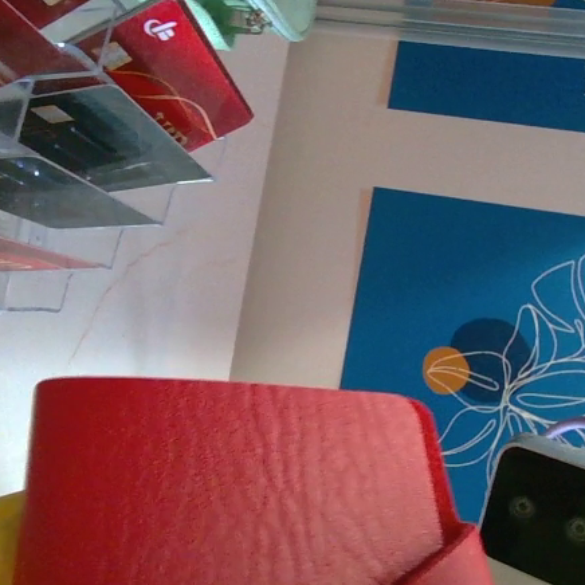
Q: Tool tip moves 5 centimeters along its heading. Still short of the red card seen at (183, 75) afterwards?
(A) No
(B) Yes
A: B
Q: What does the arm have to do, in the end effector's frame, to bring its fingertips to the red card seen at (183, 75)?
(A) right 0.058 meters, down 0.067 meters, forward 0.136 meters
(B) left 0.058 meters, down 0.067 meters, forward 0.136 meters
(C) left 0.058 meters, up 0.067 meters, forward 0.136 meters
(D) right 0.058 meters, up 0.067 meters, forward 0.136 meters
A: C
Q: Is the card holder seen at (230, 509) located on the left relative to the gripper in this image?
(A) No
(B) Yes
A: B
